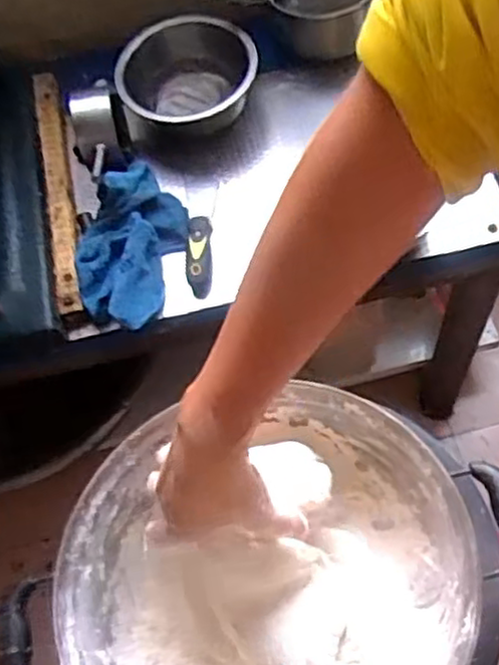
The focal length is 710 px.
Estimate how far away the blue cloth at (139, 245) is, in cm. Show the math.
Edge pixels: (148, 165), (99, 326)
Physical size ~ 20.7 cm
Size in the image = sqrt((148 - 99)**2 + (326 - 165)**2) = 168 px
Depth = focal length * physical size / size in the image = 710 * 20.7 / 168 = 87.5 cm
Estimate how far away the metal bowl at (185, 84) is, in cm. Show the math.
Edge pixels: (113, 75), (257, 75)
Physical size ~ 19.6 cm
Size in the image = 257 - 113 = 144 px
Depth = focal length * physical size / size in the image = 710 * 19.6 / 144 = 96.6 cm
